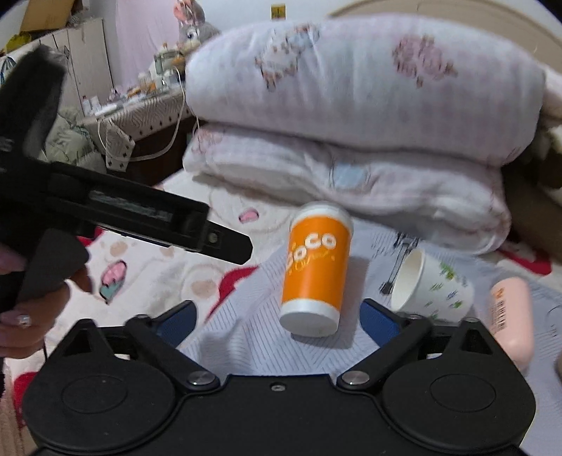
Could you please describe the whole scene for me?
A few bottle-like or cylindrical items, including an orange one with white ends, sit on a bluish-grey cloth on a bed with floral bedding and pillows. A hand holds a black device on the left, and black gripper pads are visible at the bottom. A table crowded with small items stands in the background.
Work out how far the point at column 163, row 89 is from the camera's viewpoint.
100.4 cm
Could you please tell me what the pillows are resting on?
On the bed
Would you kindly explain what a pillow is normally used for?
A pillow is normally used to support the head while resting or sleeping.
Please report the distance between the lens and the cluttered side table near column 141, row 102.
89.8 cm
